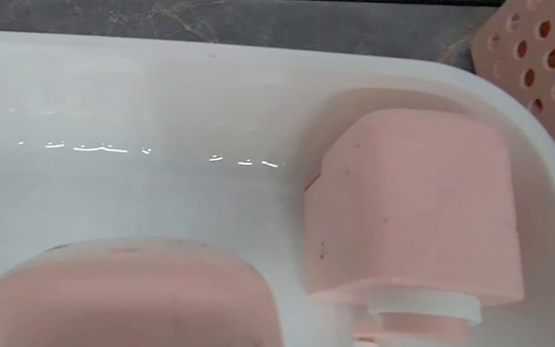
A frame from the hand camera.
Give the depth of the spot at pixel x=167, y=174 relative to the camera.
Roughly 24.7 centimeters.

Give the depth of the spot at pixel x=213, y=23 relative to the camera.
Roughly 29.0 centimeters.

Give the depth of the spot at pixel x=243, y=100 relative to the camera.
Roughly 22.1 centimeters.

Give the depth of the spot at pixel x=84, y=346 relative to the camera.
Roughly 7.0 centimeters.

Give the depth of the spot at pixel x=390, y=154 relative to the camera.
Roughly 19.2 centimeters.

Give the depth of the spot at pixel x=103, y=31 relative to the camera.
Roughly 27.1 centimeters.

